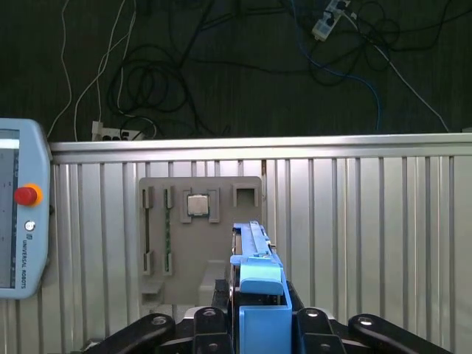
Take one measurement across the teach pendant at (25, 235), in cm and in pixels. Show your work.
Physical size ≈ 29.3 cm
Edge pixels: (25, 119), (25, 298)
Apparent size = 298 − 119 = 179 px
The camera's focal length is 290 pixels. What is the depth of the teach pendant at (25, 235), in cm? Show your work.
Distance = focal length × physical size ÷ apparent size = 290 × 29.3 ÷ 179 = 47.5 cm
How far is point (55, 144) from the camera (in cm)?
50.2
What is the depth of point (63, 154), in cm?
50.5
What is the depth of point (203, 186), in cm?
49.1
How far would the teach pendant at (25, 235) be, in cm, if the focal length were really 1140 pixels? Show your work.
Distance = focal length × physical size ÷ apparent size = 1140 × 29.3 ÷ 179 = 186.6 cm
